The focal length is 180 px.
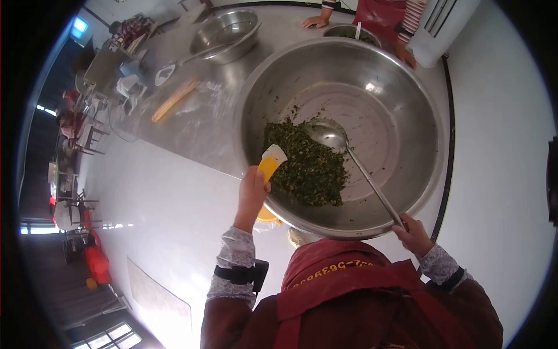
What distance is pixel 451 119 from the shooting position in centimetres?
91.3

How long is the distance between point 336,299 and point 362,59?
0.699 m

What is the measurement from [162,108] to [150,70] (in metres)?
0.663

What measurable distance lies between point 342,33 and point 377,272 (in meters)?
0.928

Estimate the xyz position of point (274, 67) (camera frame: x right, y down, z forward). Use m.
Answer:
(-0.051, -0.365, 0.490)

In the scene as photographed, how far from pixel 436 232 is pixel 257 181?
1.253 meters

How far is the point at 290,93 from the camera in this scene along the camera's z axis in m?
0.626

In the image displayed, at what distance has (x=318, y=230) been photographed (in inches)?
16.90

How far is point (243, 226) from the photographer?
1.038 feet

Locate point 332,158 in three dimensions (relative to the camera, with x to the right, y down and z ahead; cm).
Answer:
(14.9, -7.8, 60.0)

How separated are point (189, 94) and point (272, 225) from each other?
824 millimetres

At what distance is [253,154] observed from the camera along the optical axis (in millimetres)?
493

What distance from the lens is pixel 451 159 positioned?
891 millimetres

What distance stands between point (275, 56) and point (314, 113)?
0.262 meters

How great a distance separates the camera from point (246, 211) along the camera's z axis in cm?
32.0

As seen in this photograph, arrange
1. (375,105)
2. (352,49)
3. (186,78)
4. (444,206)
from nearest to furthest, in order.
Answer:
1. (352,49)
2. (375,105)
3. (186,78)
4. (444,206)

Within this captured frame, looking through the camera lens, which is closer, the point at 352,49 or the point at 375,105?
the point at 352,49

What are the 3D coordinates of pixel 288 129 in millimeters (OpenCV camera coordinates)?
(-3, -184, 611)

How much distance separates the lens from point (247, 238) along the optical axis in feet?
1.018

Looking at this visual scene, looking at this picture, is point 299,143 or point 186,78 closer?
point 299,143

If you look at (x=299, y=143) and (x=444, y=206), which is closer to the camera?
(x=299, y=143)

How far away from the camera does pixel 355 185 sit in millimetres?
597

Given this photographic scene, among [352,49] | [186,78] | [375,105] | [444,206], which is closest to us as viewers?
[352,49]
